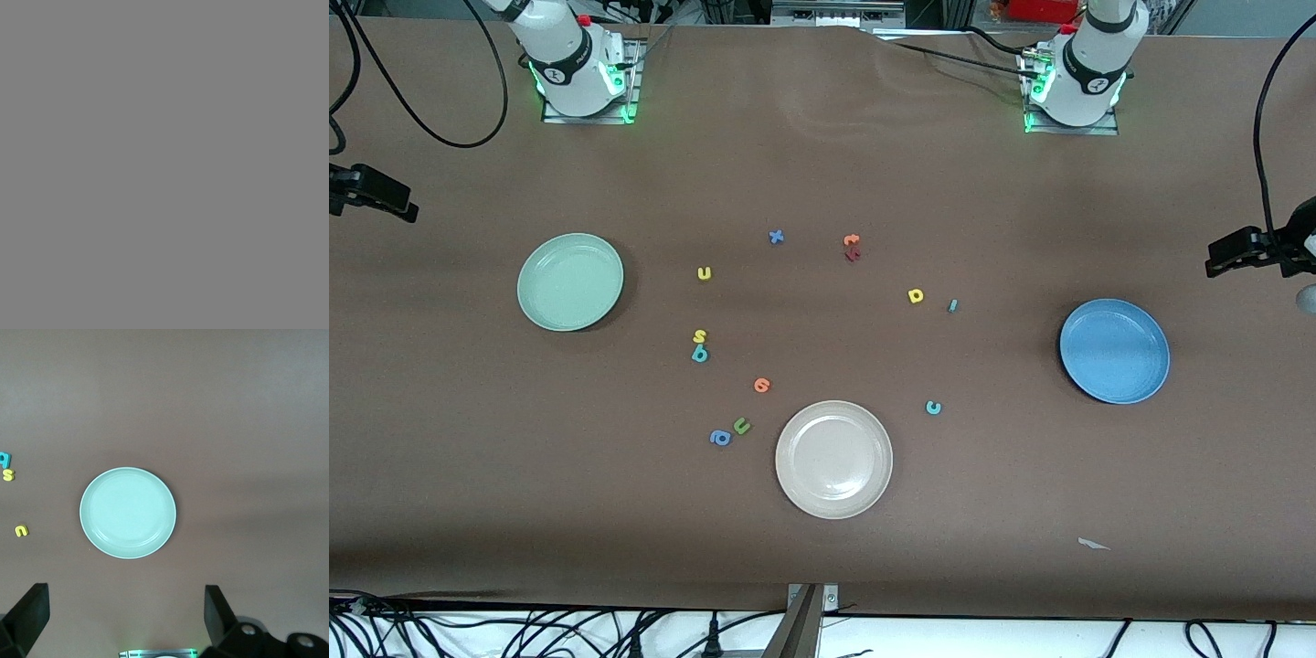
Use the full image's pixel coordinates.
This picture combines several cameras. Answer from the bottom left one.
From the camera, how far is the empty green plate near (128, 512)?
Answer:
That's 57 cm.
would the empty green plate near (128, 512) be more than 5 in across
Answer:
Yes.
